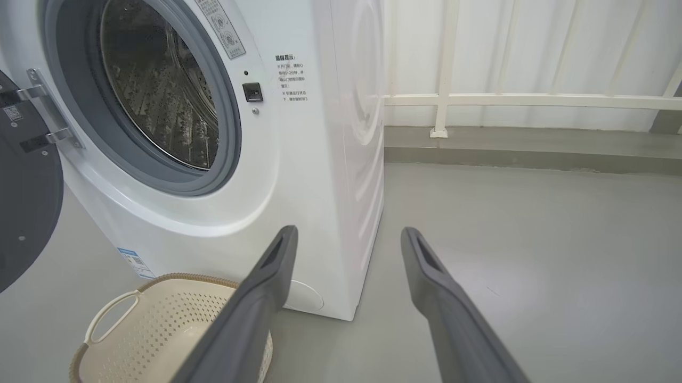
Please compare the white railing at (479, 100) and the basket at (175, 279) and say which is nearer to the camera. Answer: The basket
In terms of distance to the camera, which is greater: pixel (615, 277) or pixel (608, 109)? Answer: Pixel (608, 109)
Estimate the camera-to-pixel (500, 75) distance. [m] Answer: 0.923 m
